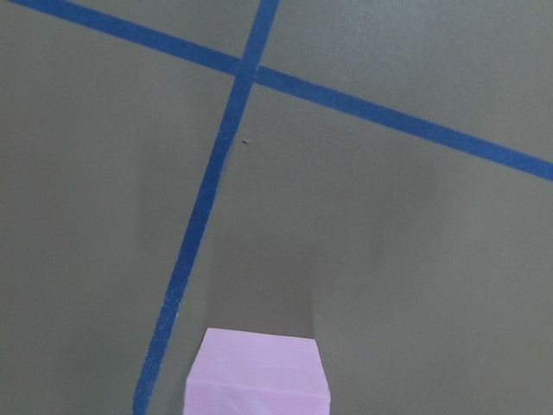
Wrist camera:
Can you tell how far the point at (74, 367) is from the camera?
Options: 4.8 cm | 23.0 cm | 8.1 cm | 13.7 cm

23.0 cm

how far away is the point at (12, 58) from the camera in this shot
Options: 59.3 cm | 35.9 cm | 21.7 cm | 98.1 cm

21.7 cm

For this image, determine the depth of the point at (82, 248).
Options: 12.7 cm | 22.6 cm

22.6 cm

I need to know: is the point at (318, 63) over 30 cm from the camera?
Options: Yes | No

No

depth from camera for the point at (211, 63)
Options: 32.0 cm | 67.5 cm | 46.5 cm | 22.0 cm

22.0 cm

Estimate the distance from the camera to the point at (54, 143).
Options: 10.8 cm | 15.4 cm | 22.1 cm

22.1 cm

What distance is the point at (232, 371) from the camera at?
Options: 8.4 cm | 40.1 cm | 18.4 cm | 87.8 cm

18.4 cm

